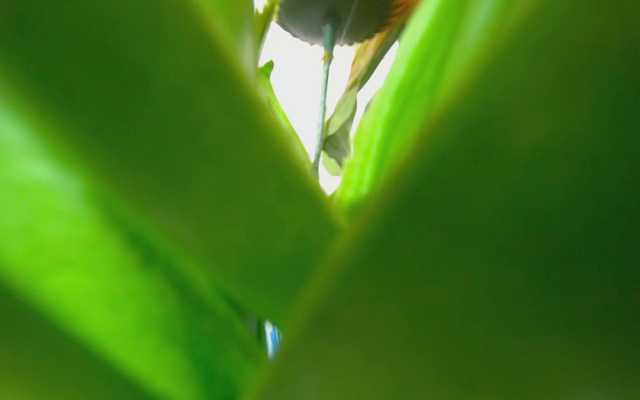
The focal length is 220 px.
The spot at pixel (402, 377) is at a depth of 6 cm.
Seen from the camera, the spot at pixel (279, 342) lies at a depth of 6 cm.
Relative to the camera, the spot at pixel (355, 340) sits at a depth of 6 cm.
The range from the camera to the spot at pixel (261, 332) is 7 cm.
